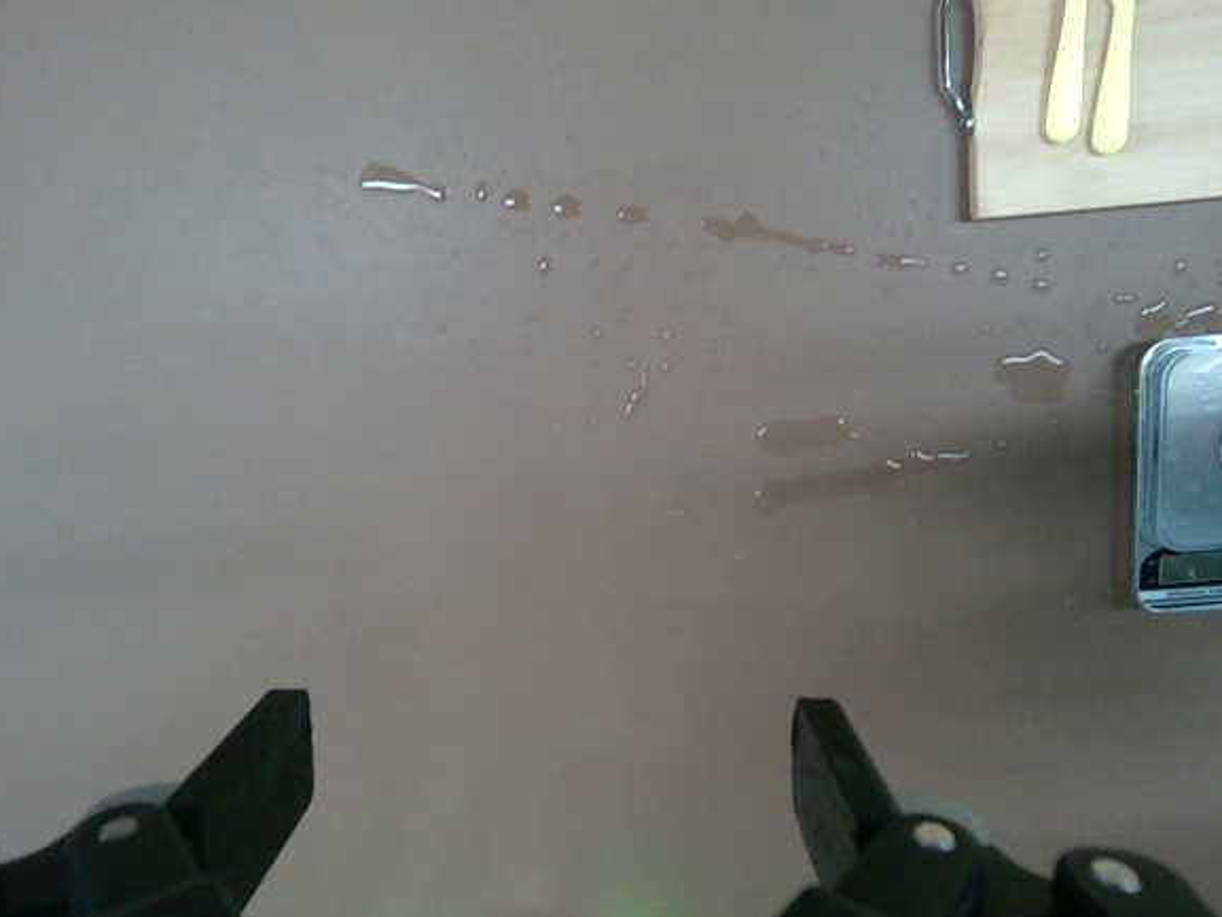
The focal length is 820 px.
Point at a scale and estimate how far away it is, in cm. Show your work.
Position in the image: (1203, 528)
Opposite edges: (1205, 337), (1205, 608)
Size in the image = 608 - 337 = 271 px
Physical size ≈ 20.1 cm
Depth = focal length * physical size / size in the image = 820 * 20.1 / 271 = 60.8 cm
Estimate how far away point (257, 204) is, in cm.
59.4
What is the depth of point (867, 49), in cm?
56.0
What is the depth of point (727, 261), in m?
0.59
